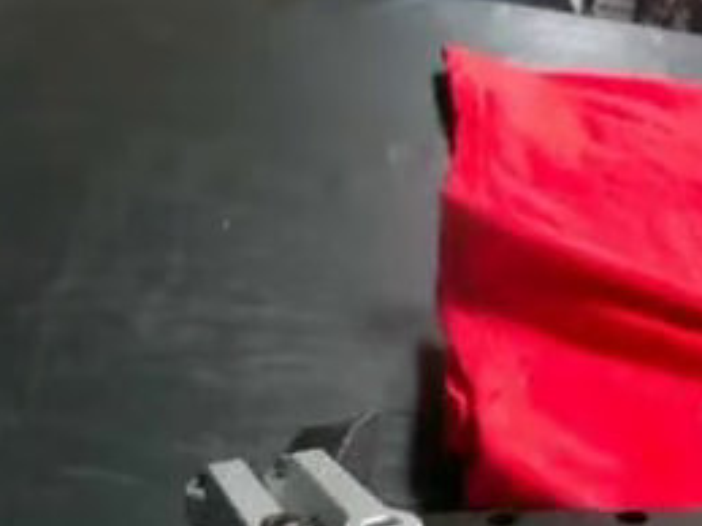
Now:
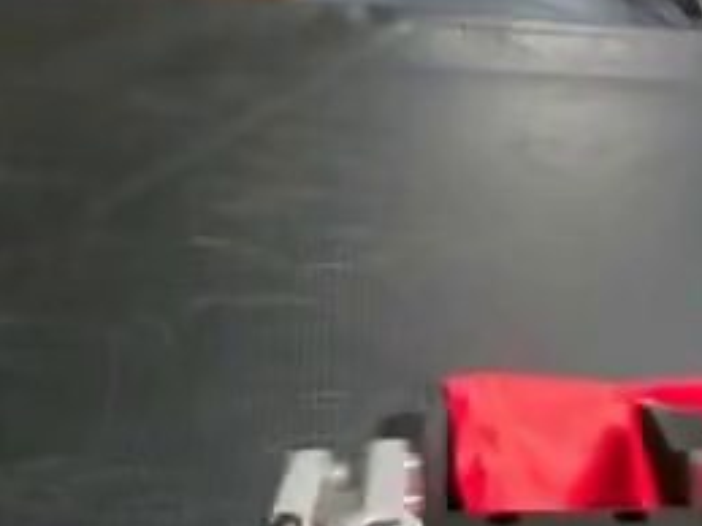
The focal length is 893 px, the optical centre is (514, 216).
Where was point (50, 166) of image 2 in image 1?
[192, 34]
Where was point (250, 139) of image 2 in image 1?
[316, 38]
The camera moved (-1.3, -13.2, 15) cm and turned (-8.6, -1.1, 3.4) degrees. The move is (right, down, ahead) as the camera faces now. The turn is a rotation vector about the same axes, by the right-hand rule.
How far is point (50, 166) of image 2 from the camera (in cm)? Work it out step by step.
Same point in image 1: (192, 34)
Lens distortion: small
With the camera's turn undone = (192, 34) rotated by (8.6, 1.1, -3.4) degrees = (184, -89)
Parallax in y = -89 - 166 = -255 px
Pixels from centre = -89 - 216 = -305 px
Depth = (focal length * move down - pixels from centre * move ahead) / parallax = (893 * (-13.2) - (-305) * 15) / (-255) = (-11787.6 - (-4575)) / (-255) = -7212.6 / (-255) = 28.3 cm
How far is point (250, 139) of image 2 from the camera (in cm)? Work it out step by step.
Same point in image 1: (316, 38)
Lens distortion: small
With the camera's turn undone = (316, 38) rotated by (8.6, 1.1, -3.4) degrees = (311, -93)
Parallax in y = -93 - 139 = -232 px
Pixels from centre = -93 - 216 = -309 px
Depth = (focal length * move down - pixels from centre * move ahead) / parallax = (893 * (-13.2) - (-309) * 15) / (-232) = (-11787.6 - (-4635)) / (-232) = -7152.6 / (-232) = 30.8 cm
